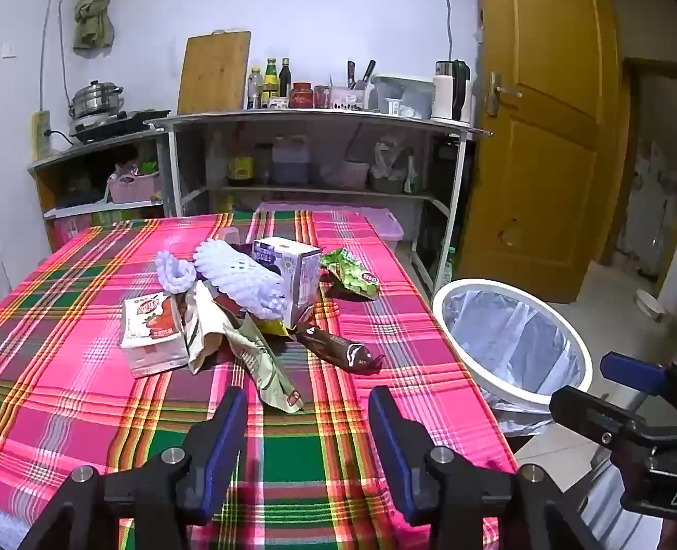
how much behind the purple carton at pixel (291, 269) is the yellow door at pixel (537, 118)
29.8 inches
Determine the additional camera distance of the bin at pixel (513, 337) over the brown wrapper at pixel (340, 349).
8.4 inches
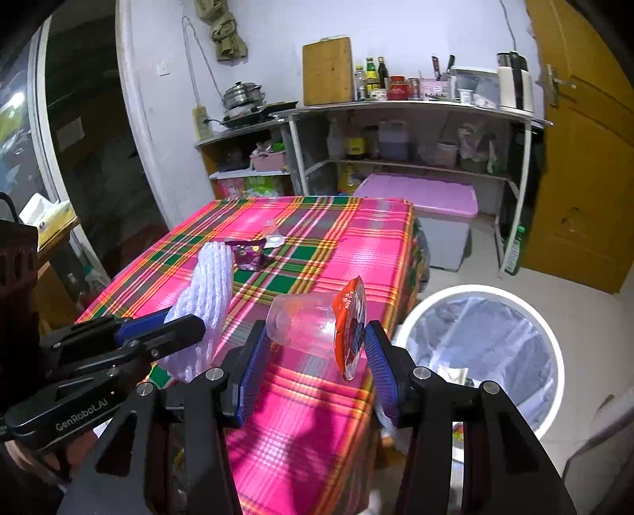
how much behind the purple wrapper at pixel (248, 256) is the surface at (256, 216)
7.4 inches
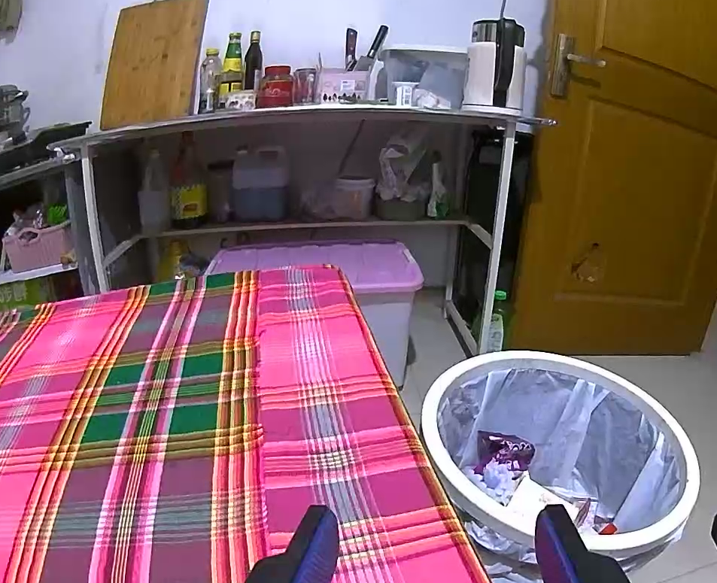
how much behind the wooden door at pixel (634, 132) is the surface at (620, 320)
8.6 inches
